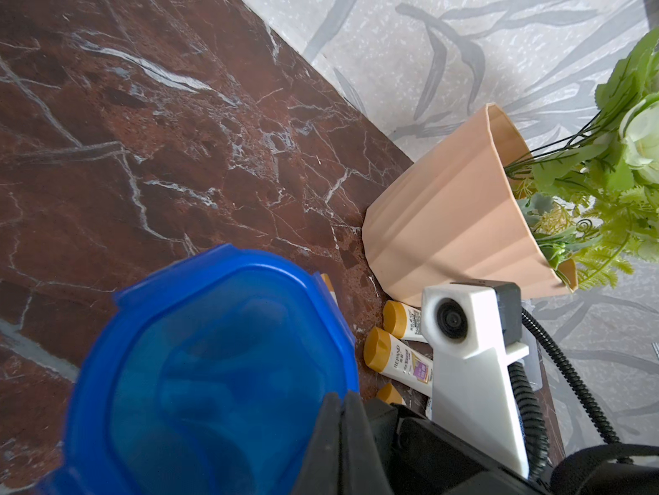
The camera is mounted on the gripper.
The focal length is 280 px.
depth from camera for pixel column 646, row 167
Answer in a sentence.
The z-distance from the camera to pixel column 646, row 167 is 199 millimetres.
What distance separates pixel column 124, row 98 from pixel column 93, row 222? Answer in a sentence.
distance from pixel column 124, row 98 to pixel column 93, row 222 is roughly 108 millimetres
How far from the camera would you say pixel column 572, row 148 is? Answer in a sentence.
Measured from the camera, pixel column 572, row 148 is 258 millimetres away.
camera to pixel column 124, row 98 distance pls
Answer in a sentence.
Seen from the camera, pixel column 124, row 98 lies at a depth of 238 millimetres.
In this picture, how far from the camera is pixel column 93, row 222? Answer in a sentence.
From the lens, pixel column 93, row 222 is about 197 millimetres away.
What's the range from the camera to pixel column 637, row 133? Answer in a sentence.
Seen from the camera, pixel column 637, row 133 lies at a depth of 194 millimetres.
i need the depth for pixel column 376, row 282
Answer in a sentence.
The distance from the camera to pixel column 376, row 282 is 365 millimetres.
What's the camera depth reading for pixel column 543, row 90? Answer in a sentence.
Seen from the camera, pixel column 543, row 90 lies at a depth of 459 millimetres.
